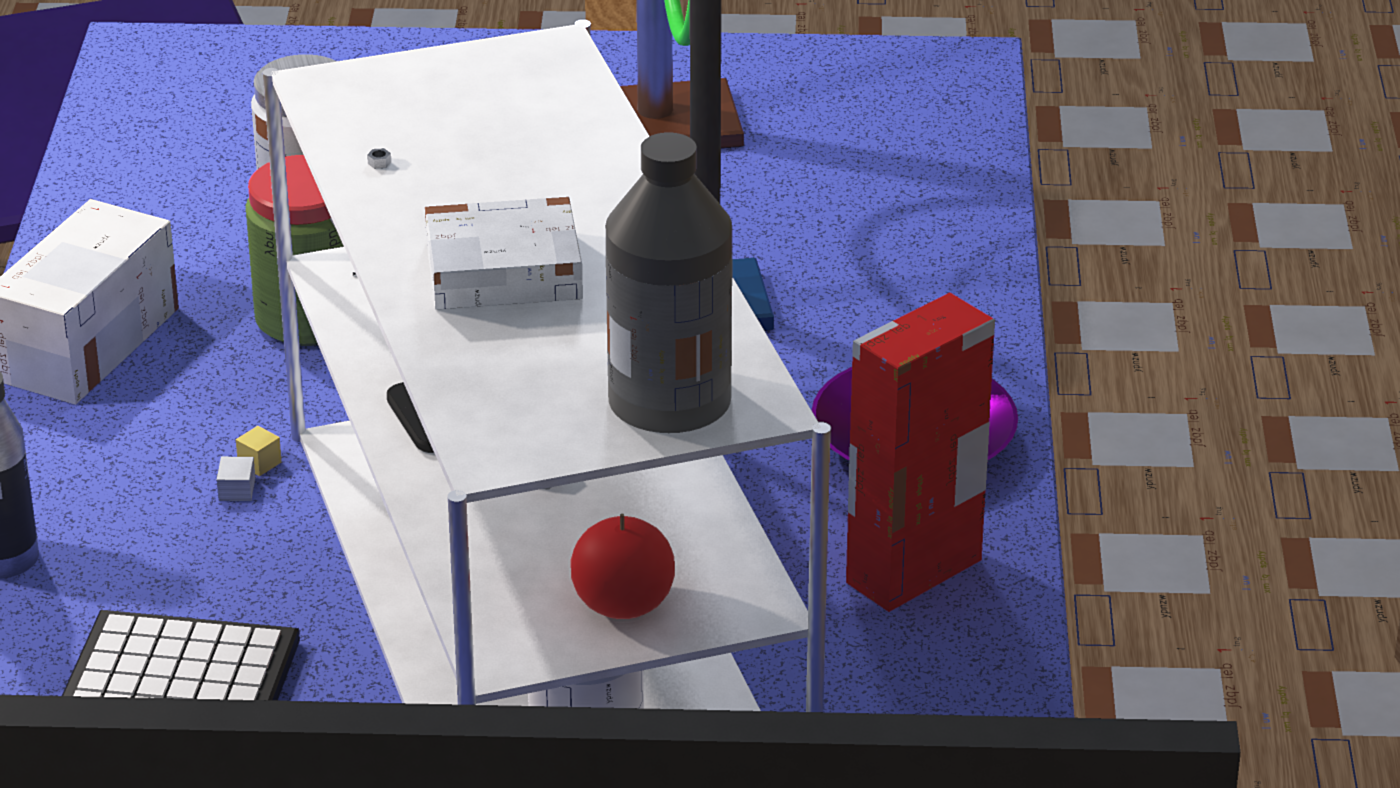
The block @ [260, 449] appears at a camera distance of 246 cm.
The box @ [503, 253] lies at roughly 212 cm from the camera.
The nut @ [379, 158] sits 224 cm from the camera.
